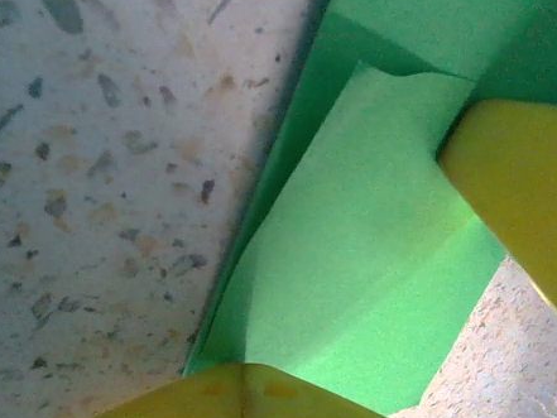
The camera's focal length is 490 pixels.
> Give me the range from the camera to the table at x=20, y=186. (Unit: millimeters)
51 millimeters.
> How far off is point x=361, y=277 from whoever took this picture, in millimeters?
101 millimeters.
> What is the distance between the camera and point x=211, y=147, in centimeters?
6.4 centimeters.
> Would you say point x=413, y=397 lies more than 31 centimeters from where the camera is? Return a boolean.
False
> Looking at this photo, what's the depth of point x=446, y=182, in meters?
0.101 meters.
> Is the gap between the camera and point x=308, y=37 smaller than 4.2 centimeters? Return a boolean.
False
